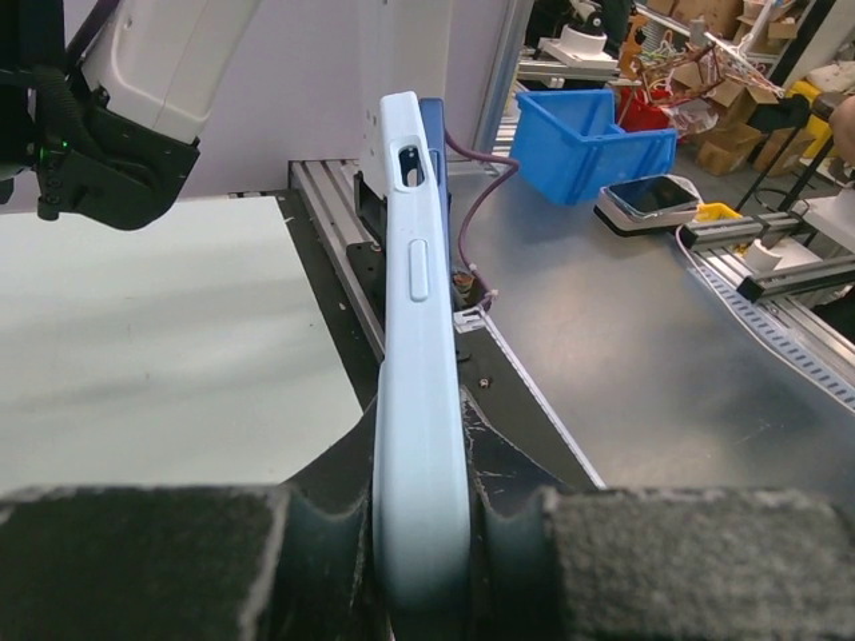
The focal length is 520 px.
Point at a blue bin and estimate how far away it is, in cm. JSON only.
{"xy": [571, 150], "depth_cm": 73.8}
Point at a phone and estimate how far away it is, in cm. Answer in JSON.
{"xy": [655, 196], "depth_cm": 81.3}
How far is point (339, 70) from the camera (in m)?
0.683
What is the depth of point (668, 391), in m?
0.548
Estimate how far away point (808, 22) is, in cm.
350.0
